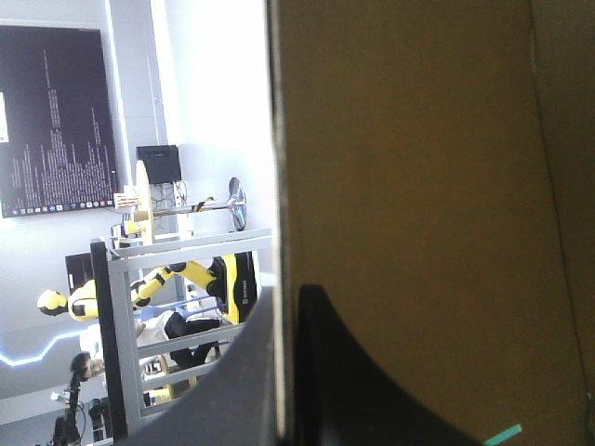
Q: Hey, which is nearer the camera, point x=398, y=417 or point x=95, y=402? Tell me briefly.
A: Point x=398, y=417, it seems.
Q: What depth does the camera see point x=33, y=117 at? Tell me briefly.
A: 4.95 m, roughly.
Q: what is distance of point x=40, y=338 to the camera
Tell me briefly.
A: Roughly 4.85 m.
